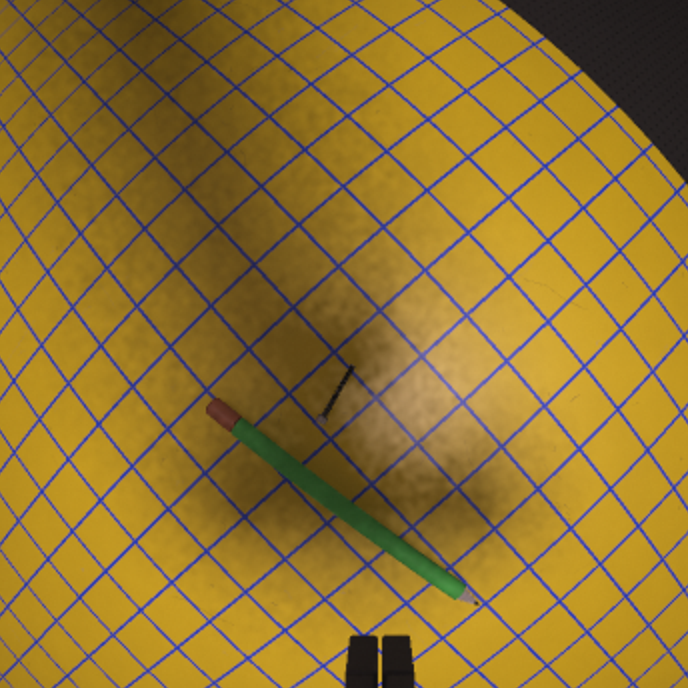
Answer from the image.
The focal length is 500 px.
Camera distance of point column 157, row 461? I need it in mm.
216
What's the distance to the pen at pixel column 337, row 503 from the camera position? I need it in mm.
201
How far away does the bolt at pixel column 347, row 377 sit from the point where this was shot? I need it in mm.
210
